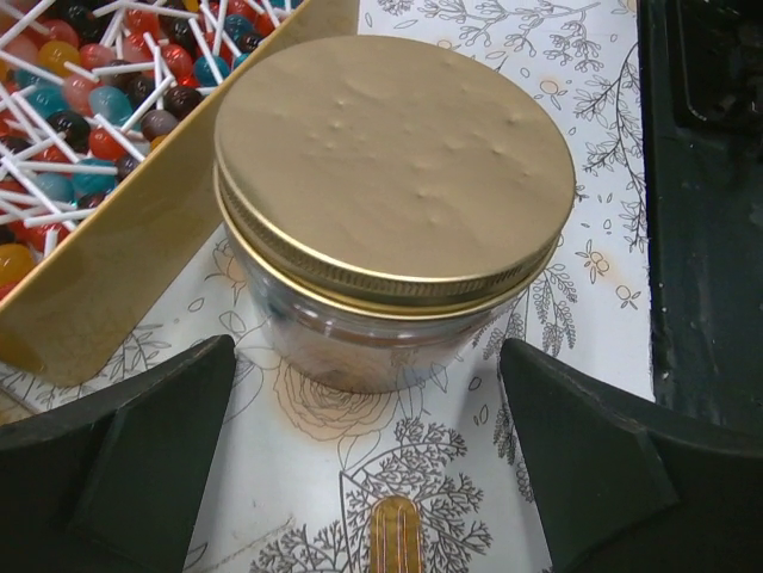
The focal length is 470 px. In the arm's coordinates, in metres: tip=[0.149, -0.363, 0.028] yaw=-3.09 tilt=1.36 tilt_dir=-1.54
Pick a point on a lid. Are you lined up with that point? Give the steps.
Lid: at (394, 173)
Going straight down, the gripper lands at: (367, 347)
Offset right in the picture ≈ 0.000 m
Offset up in the picture ≈ 0.016 m
Picture right, in the arm's axes = (cos(yaw), sin(yaw)) = (cos(-3.09), sin(-3.09)) = (-0.999, -0.052)
Picture up, in the arm's axes = (-sin(yaw), cos(yaw)) = (0.052, -0.999)
Move = offset right · picture right + offset up · picture up = 0.000 · (-0.999, -0.052) + 0.016 · (0.052, -0.999) = (0.001, -0.016) m
Target = tip + move = (0.149, -0.363) + (0.001, -0.016) = (0.150, -0.379) m
Length of the move = √(0.001² + (-0.016)²) = 0.016 m
Lined up (within 0.02 m)? 0.016 < 0.02, so yes
